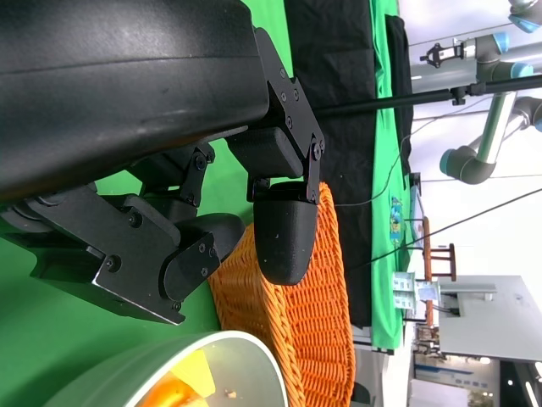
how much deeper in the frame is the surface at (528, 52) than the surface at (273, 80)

107.5 centimeters.

